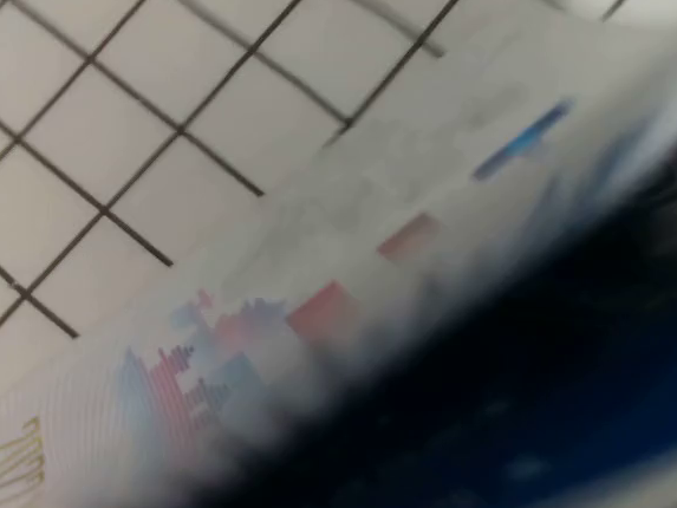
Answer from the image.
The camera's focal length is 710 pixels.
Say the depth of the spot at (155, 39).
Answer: Around 28.2 cm.
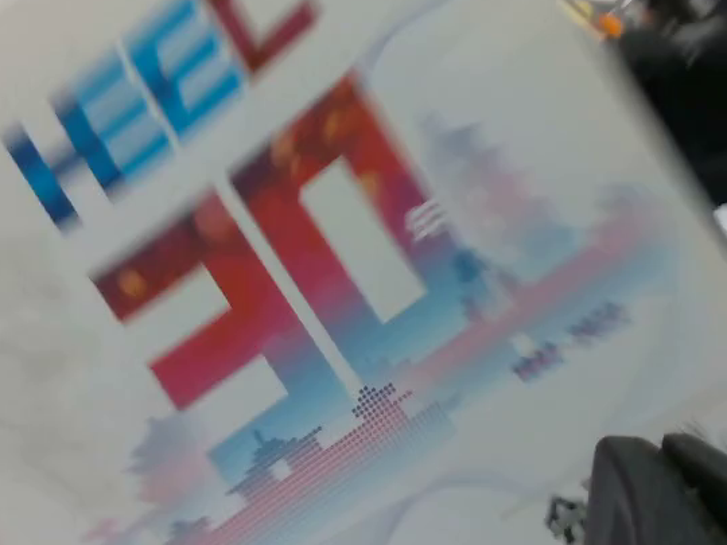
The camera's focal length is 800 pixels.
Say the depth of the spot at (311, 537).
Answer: Around 26.2 cm.
